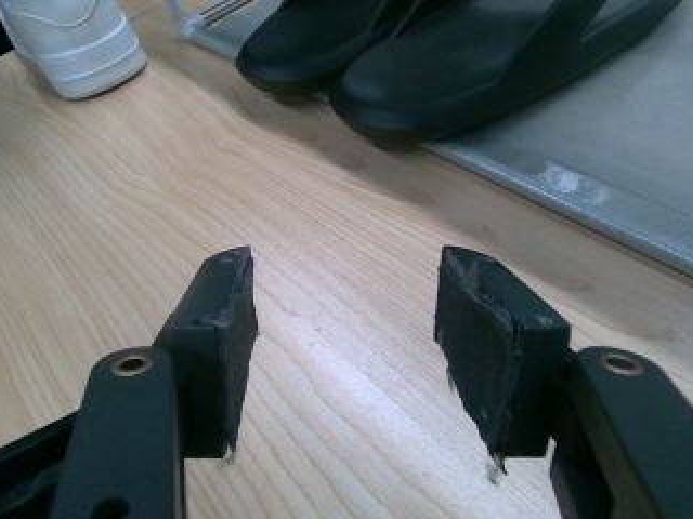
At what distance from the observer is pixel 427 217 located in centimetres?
24.6

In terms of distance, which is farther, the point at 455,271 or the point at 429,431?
the point at 429,431

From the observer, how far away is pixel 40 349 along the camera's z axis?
0.22 m

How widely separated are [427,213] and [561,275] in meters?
0.07

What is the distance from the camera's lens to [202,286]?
3.28 inches

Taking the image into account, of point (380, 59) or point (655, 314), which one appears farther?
point (380, 59)

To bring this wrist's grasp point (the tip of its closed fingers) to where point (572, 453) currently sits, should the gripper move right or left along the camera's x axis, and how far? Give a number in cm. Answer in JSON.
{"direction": "right", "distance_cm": 3.4}

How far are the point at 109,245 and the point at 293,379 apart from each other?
145mm

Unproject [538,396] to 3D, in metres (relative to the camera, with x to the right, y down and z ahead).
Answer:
(0.030, 0.022, 0.077)

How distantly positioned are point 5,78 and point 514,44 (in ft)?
1.47

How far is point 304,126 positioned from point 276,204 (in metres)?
0.07

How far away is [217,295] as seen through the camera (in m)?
0.08

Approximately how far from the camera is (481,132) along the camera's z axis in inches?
10.62

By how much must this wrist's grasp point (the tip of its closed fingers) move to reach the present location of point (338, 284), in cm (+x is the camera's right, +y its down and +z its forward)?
(-0.4, 0.5, 11.4)

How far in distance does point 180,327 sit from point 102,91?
0.38 meters

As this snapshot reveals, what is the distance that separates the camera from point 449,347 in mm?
99

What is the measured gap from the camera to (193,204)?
275 millimetres

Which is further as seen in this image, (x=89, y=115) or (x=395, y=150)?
(x=89, y=115)

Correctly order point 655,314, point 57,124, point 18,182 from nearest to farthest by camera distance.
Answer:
point 655,314, point 18,182, point 57,124

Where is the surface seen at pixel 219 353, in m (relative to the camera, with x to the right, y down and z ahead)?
(-0.020, 0.015, 0.071)

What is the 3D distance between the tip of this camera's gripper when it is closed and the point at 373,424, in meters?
0.09

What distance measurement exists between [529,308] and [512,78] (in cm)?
21.0

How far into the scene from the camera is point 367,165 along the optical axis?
0.28 meters

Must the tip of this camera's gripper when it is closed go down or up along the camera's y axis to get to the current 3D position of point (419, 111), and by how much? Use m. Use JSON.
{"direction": "up", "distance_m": 0.082}

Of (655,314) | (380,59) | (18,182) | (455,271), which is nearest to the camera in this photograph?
(455,271)

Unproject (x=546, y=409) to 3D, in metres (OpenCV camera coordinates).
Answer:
(0.032, 0.024, 0.077)

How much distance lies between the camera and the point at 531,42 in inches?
9.95
